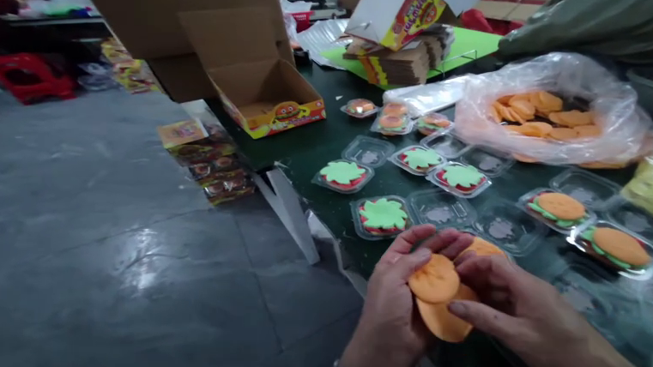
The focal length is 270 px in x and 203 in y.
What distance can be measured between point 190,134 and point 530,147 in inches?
47.59

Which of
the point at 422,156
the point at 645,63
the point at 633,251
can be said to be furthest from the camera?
the point at 645,63

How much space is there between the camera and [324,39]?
4.061 ft

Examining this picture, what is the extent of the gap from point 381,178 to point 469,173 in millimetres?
156

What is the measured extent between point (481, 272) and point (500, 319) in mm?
49

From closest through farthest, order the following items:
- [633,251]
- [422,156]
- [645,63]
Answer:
[633,251]
[422,156]
[645,63]

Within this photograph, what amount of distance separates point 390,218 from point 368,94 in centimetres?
91.9

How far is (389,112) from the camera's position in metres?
0.61

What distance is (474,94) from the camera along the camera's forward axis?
1.656 feet

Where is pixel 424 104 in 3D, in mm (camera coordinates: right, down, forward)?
(263, -279, 675)

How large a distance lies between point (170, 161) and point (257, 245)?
93.0 centimetres

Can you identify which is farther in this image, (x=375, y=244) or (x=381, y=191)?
(x=381, y=191)

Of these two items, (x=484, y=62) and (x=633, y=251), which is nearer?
(x=633, y=251)

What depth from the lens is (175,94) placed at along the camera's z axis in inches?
31.57

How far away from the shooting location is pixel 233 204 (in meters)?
1.51

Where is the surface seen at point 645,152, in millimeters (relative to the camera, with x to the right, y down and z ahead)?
(582, -68, 418)

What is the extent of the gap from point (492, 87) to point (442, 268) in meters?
0.50

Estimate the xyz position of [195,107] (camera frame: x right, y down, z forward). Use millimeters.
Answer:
(-755, -587, 1621)

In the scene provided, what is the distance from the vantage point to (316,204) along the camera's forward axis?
47.5 cm

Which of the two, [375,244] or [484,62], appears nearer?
[375,244]

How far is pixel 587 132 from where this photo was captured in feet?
1.71

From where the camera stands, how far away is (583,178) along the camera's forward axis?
0.43 meters

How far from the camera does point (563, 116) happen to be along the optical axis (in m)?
0.58
